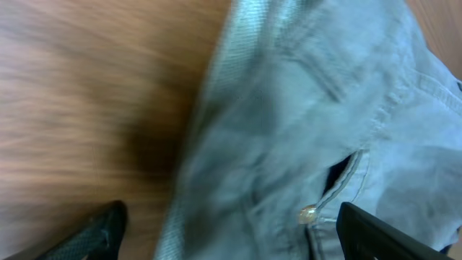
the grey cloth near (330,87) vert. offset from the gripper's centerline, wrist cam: up 31 mm
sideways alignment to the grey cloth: right 64 mm
